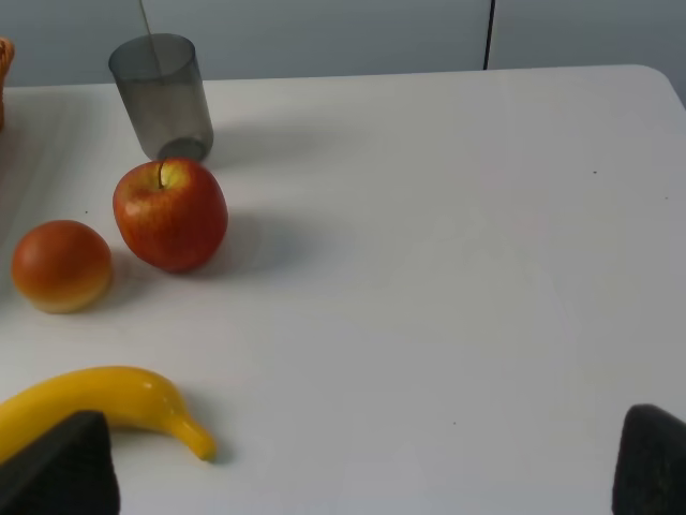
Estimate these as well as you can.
Input: Out of the small round orange-red fruit at [60, 265] and the grey translucent cup at [164, 97], which one is the farther away?
Output: the grey translucent cup
Input: Does the spot at [273, 35] appear closer to the camera than the red apple at [169, 212] in this picture?
Output: no
Input: Estimate the camera's range to the yellow banana at [102, 402].
Output: 14.8 in
Input: Which is farther out, the spot at [154, 122] or the spot at [243, 395]?
Output: the spot at [154, 122]
